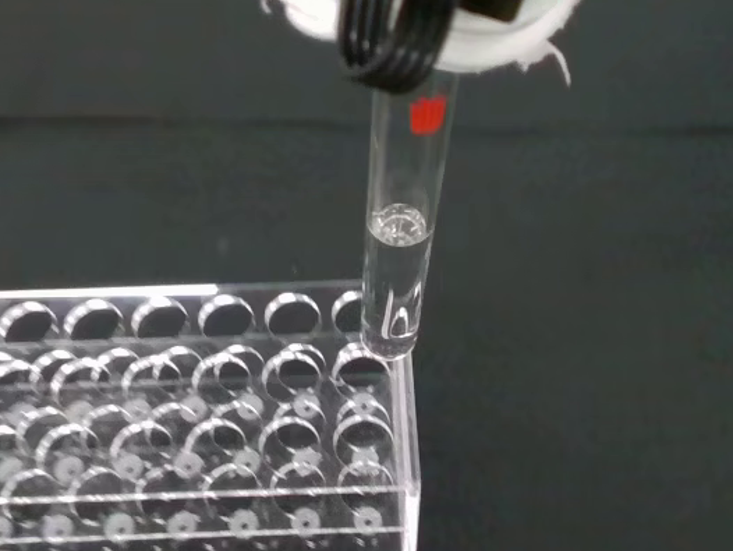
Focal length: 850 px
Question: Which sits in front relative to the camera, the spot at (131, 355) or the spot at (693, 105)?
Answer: The spot at (131, 355)

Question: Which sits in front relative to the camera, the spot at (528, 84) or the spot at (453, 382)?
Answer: The spot at (453, 382)

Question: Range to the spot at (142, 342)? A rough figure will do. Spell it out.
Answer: Thirty-seven centimetres

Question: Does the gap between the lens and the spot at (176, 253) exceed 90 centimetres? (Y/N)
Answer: N

